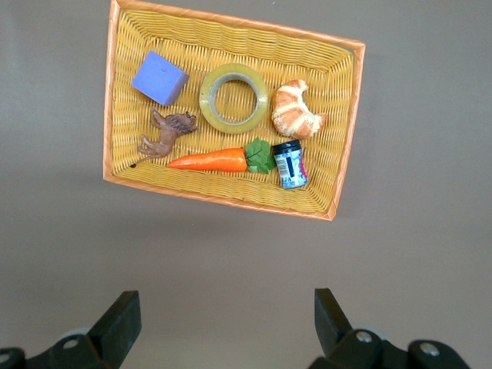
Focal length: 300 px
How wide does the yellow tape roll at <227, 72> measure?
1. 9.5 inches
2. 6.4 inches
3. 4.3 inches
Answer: 3
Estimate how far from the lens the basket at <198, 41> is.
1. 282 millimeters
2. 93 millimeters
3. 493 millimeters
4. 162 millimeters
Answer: 3
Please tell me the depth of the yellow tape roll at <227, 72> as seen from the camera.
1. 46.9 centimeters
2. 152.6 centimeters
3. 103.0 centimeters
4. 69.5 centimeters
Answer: 1
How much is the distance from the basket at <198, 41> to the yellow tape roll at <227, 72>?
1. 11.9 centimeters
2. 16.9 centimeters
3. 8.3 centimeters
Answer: 3
